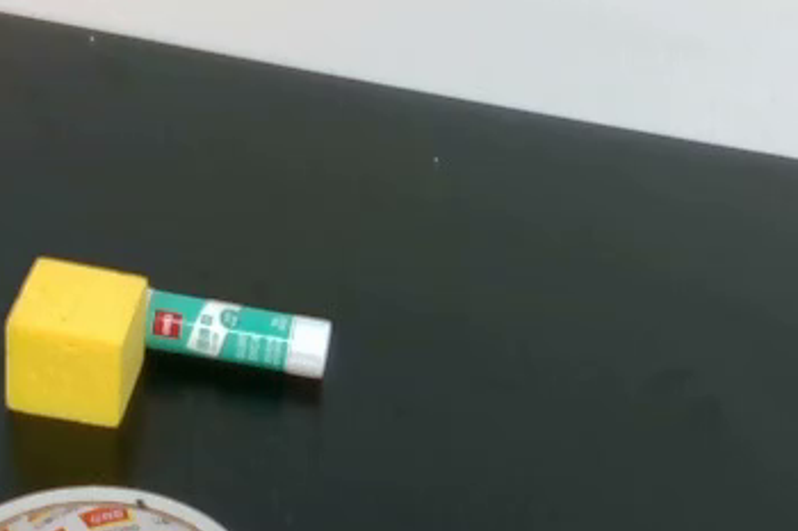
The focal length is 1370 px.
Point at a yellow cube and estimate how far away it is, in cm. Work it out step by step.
Pixel: (78, 315)
Opposite edges: (59, 416), (89, 266)
Size in pixels = √((89 - 59)² + (416 - 266)²) = 153 px
Actual size ≈ 5.0 cm
Distance from the camera = focal length · actual size / size in pixels = 1370 · 5.0 / 153 = 44.8 cm
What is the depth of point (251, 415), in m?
0.475
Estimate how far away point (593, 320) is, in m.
0.561
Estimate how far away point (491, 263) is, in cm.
57.6
